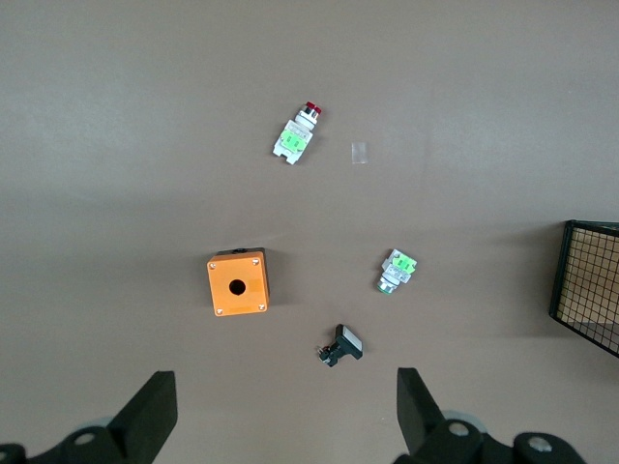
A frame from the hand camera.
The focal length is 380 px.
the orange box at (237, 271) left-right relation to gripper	left
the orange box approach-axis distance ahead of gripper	332 millimeters
